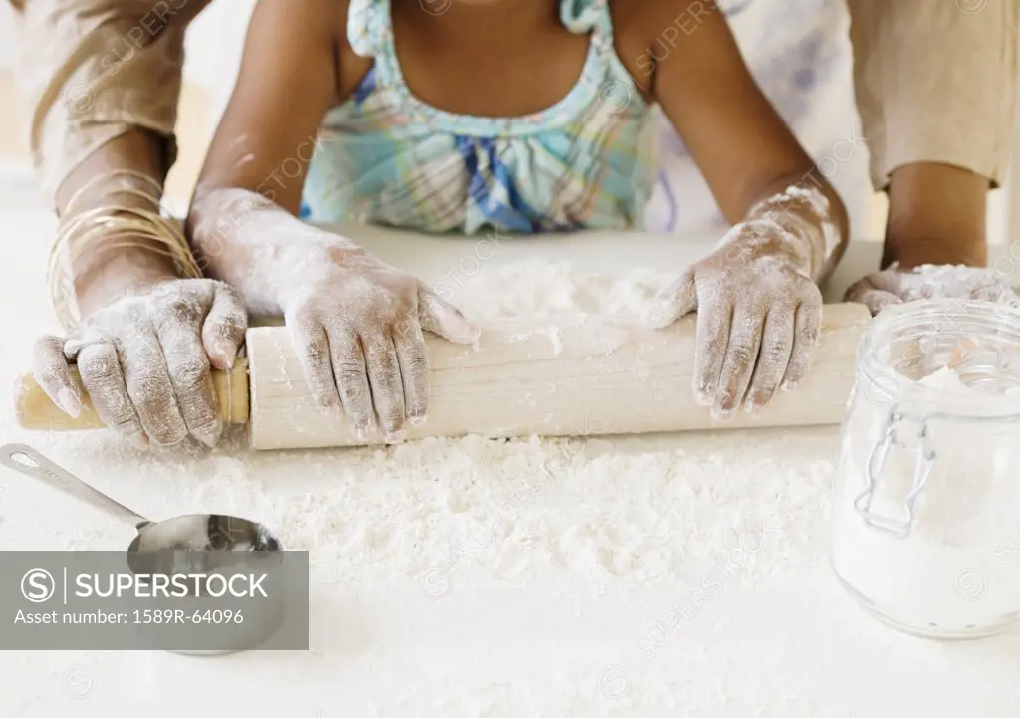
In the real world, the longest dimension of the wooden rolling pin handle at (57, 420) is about 11.0 centimetres.
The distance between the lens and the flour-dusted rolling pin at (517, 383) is 75.5 centimetres.
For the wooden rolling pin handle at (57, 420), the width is 3.1 centimetres.
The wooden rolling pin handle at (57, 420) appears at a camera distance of 74.3 centimetres.
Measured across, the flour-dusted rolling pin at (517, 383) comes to 5.3 centimetres.
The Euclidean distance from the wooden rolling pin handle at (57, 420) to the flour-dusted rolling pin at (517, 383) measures 21.8 centimetres.
